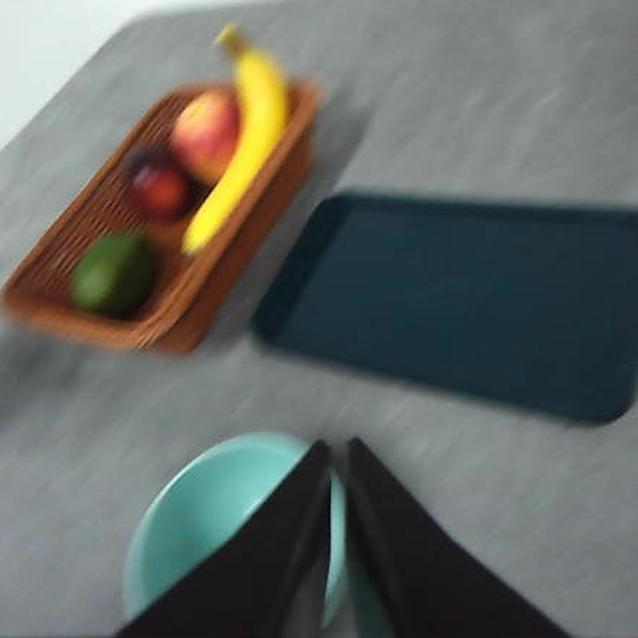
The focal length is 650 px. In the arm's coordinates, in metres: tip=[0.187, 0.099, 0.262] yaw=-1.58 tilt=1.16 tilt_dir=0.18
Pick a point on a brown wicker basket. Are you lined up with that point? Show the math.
Brown wicker basket: at (172, 321)
Where the gripper would land if lowered vertically: below the image
Gap right in the image ≈ -0.194 m
Gap up in the image ≈ 0.236 m
Image right, in the arm's axes = (cos(yaw), sin(yaw)) = (cos(-1.58), sin(-1.58)) = (-0.009, -1.000)
Image up, in the arm's axes = (-sin(yaw), cos(yaw)) = (1.000, -0.009)
Move = gap right × image right + gap up × image up = -0.194 × (-0.009, -1.000) + 0.236 × (1.000, -0.009) = (0.238, 0.192) m
New position = tip + move = (0.187, 0.099) + (0.238, 0.192) = (0.425, 0.291) m
Distance to move = √(0.238² + 0.192²) = 0.306 m
Lined up (within 0.02 m)? 0.306 ≥ 0.02, so no
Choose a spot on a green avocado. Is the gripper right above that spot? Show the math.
Green avocado: at (114, 276)
Where the gripper would land if lowered vertically: below the image
Gap right in the image ≈ -0.261 m
Gap up in the image ≈ 0.305 m
Image right, in the arm's axes = (cos(yaw), sin(yaw)) = (cos(-1.58), sin(-1.58)) = (-0.009, -1.000)
Image up, in the arm's axes = (-sin(yaw), cos(yaw)) = (1.000, -0.009)
Move = gap right × image right + gap up × image up = -0.261 × (-0.009, -1.000) + 0.305 × (1.000, -0.009) = (0.307, 0.258) m
New position = tip + move = (0.187, 0.099) + (0.307, 0.258) = (0.494, 0.357) m
Distance to move = √(0.307² + 0.258²) = 0.401 m
Lined up (within 0.02 m)? 0.401 ≥ 0.02, so no
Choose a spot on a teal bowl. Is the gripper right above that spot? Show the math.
Teal bowl: at (204, 503)
Where the gripper would land if lowered vertically: below the image
Gap right in the image ≈ -0.168 m
Gap up in the image ≈ 0.112 m
Image right, in the arm's axes = (cos(yaw), sin(yaw)) = (cos(-1.58), sin(-1.58)) = (-0.009, -1.000)
Image up, in the arm's axes = (-sin(yaw), cos(yaw)) = (1.000, -0.009)
Move = gap right × image right + gap up × image up = -0.168 × (-0.009, -1.000) + 0.112 × (1.000, -0.009) = (0.114, 0.167) m
New position = tip + move = (0.187, 0.099) + (0.114, 0.167) = (0.301, 0.266) m
Distance to move = √(0.114² + 0.167²) = 0.202 m
Lined up (within 0.02 m)? 0.202 ≥ 0.02, so no
